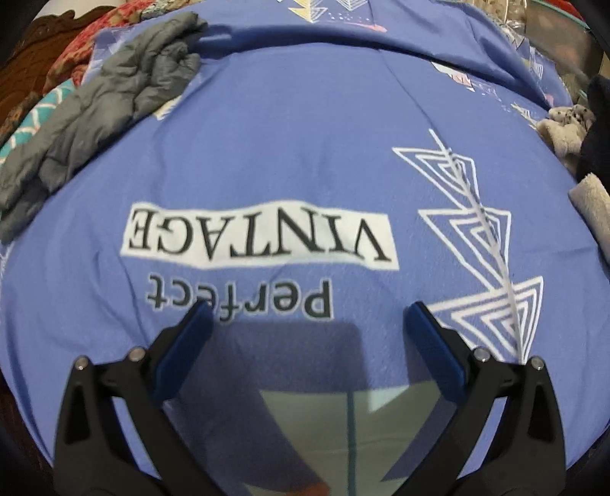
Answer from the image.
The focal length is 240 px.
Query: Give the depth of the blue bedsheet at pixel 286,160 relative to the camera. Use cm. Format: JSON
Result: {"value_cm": 15.4}
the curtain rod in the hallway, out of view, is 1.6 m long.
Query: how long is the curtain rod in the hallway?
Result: the curtain rod is 1.6 m long.
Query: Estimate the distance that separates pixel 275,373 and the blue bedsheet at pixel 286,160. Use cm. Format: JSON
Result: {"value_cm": 13.0}
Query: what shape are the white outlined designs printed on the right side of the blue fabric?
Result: they're triangles nested inside each other.
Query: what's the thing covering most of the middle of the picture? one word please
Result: bedsheet
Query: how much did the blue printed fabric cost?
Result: can't tell from a photo
